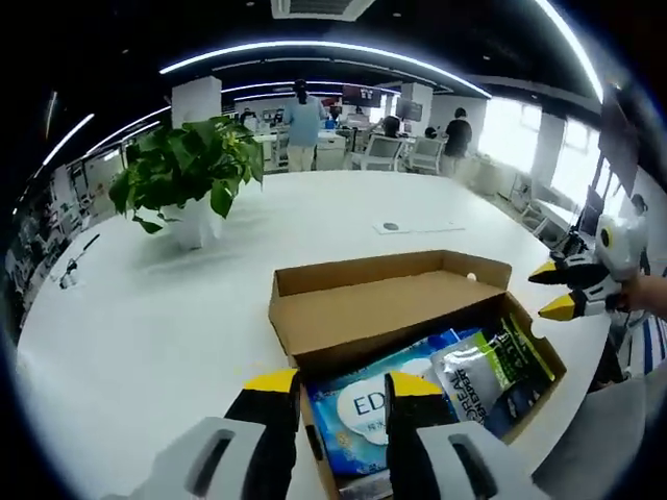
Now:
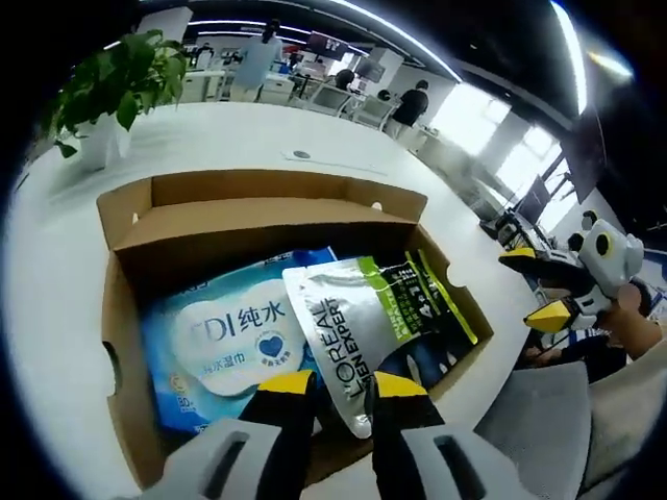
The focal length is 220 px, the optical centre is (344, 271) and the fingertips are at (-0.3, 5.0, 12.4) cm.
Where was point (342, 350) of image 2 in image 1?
[469, 402]
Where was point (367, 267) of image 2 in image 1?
[479, 340]
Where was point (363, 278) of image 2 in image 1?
[477, 349]
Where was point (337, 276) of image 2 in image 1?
[461, 351]
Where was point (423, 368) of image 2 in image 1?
[518, 405]
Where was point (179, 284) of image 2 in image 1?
[341, 370]
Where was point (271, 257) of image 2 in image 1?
[413, 344]
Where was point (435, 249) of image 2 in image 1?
[521, 310]
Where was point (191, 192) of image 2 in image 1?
[315, 282]
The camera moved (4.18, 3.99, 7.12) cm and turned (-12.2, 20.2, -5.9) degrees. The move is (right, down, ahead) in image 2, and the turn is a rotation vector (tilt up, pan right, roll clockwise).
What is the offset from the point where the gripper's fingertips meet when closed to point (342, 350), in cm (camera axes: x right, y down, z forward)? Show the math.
Same point in image 1: (469, 402)
Lens distortion: too large to triangulate
Estimated depth ≈ 13.0 cm
Right of the camera ≈ -0.1 cm
Down from the camera ≈ 4.9 cm
From the fingertips = (right, down, depth) − fingertips = (-0.1, 4.9, 13.0) − (-0.3, 5.0, 12.4) = (0.2, -0.1, 0.6) cm
Between the fingers? maybe
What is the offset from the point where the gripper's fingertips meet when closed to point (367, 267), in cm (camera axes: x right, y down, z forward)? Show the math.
Same point in image 1: (479, 340)
Lens distortion: too large to triangulate
Estimated depth ≈ 17.9 cm
Right of the camera = (x − centre x) × depth / focal length = (367 − 344) × 17.9 / 220 = 1.9 cm
Down from the camera = (y − centre y) × depth / focal length = (267 − 271) × 17.9 / 220 = -0.3 cm
From the fingertips = (right, down, depth) − fingertips = (1.9, -0.3, 17.9) − (-0.3, 5.0, 12.4) = (2.2, -5.3, 5.5) cm
Between the fingers? no
